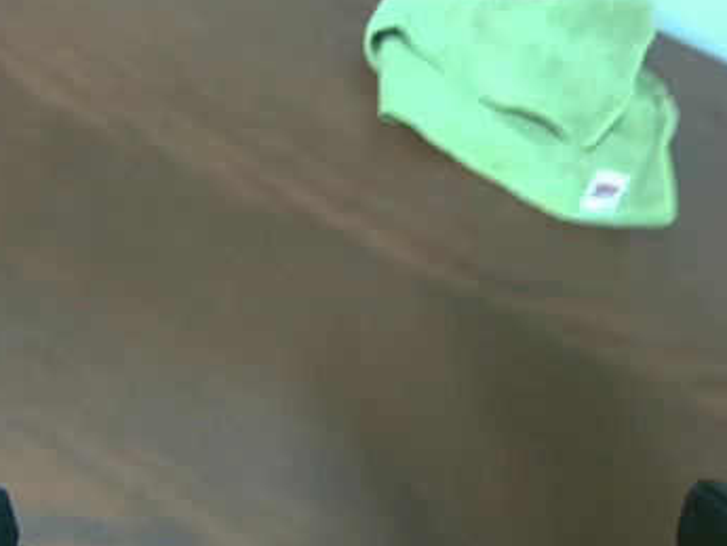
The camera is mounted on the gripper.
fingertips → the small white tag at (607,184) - 0.407 meters
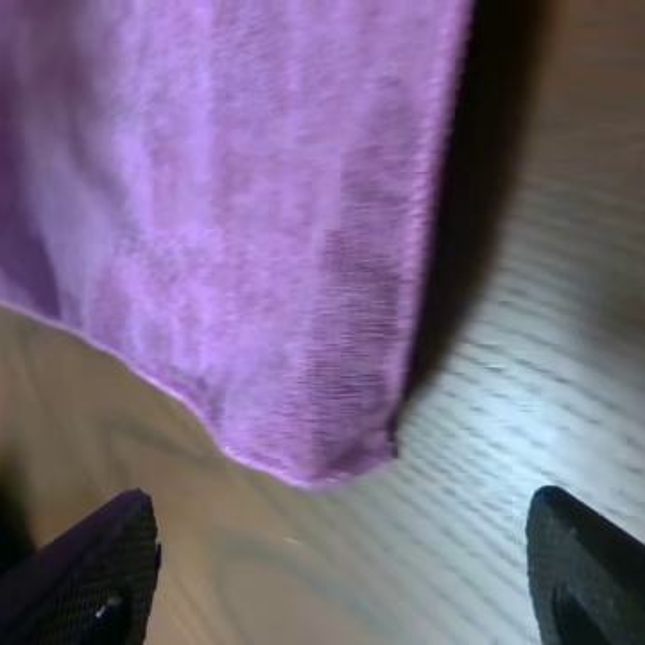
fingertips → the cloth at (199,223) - 0.137 meters
